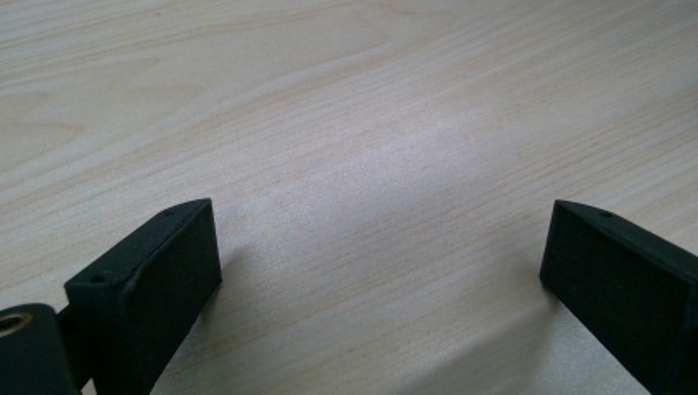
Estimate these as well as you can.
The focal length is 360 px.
(1) Does the spot at (259, 168) lie farther from the camera than the spot at (624, 32)?
Solution: Nope
(2) What depth does the camera see the spot at (338, 374) at? Use mm. Leave out the unit.
Solution: 90
(3) Which of the two, the spot at (572, 311) or the spot at (272, 203), is further from the camera?
Solution: spot at (272, 203)
